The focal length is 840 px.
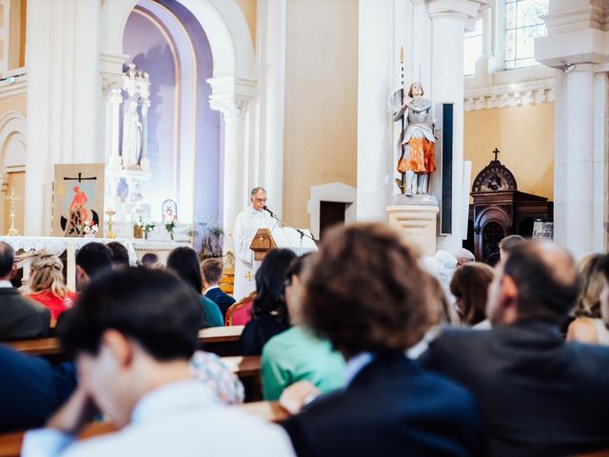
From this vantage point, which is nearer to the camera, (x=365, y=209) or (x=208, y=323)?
(x=208, y=323)

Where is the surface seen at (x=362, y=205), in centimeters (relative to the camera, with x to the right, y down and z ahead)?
(74, -30, 1075)

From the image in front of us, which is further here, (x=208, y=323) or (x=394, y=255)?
(x=208, y=323)

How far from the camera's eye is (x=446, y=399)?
1562 mm

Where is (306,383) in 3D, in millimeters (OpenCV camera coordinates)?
(7, 462, 2516)

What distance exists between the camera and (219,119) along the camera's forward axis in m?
15.0

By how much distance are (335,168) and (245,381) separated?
11328mm

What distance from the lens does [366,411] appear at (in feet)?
4.88

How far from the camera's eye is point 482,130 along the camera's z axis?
17094mm

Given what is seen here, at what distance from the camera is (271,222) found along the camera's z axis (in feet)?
32.8

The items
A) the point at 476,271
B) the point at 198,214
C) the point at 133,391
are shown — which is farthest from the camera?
the point at 198,214

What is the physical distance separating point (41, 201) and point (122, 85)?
213 cm

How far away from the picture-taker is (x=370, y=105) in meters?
10.7

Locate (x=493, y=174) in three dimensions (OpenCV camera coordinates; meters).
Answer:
(3.39, -0.96, 15.09)

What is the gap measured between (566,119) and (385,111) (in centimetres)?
220

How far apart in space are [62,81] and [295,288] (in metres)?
9.37

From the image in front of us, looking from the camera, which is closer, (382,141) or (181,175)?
(382,141)

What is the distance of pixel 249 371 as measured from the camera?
317cm

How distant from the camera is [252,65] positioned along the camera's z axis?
46.2ft

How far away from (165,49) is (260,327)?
472 inches

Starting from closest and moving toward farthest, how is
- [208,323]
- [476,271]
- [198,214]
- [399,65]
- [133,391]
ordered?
[133,391] < [476,271] < [208,323] < [399,65] < [198,214]

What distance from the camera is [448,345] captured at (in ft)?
6.84

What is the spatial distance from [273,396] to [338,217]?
12.2 metres
